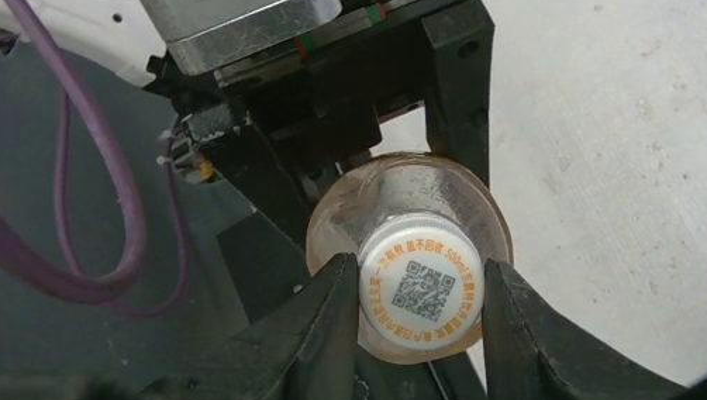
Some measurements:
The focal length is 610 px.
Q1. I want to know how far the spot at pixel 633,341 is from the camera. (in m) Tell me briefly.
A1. It's 0.451 meters away.

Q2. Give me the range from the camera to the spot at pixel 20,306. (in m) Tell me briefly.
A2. 0.680 meters or so.

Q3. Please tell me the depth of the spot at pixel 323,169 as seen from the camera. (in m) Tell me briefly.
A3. That's 0.264 meters.

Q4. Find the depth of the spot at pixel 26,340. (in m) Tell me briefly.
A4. It's about 0.668 meters away.

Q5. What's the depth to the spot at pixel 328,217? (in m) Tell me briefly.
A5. Depth: 0.188 meters.

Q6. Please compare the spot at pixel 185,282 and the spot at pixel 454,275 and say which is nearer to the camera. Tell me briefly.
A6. The spot at pixel 454,275 sits closer.

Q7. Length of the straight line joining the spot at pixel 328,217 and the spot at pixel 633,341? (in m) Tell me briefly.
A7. Close to 0.361 meters.

